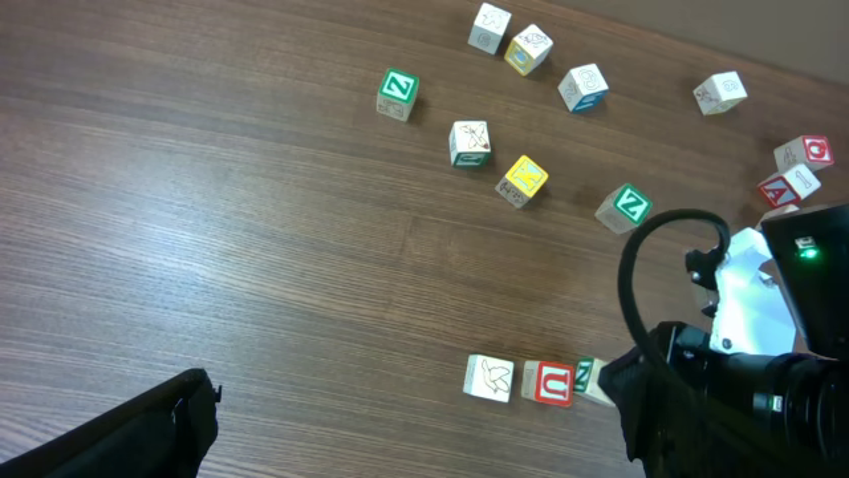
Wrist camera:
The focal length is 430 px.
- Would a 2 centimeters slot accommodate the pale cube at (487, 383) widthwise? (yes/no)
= No.
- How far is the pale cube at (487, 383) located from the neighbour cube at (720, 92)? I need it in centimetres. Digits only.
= 37.6
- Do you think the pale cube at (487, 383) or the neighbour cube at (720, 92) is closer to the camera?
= pale cube
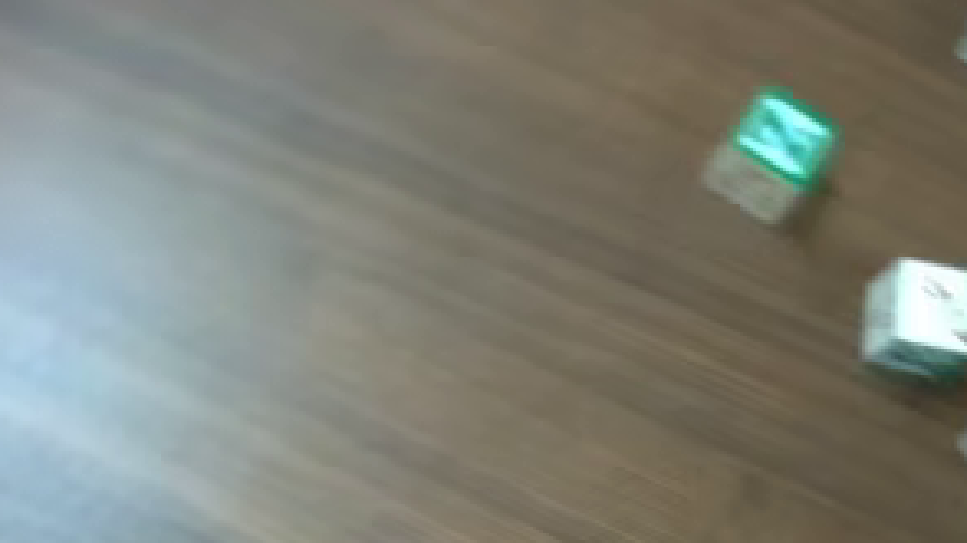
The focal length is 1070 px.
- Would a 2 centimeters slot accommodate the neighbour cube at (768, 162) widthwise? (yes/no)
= No.
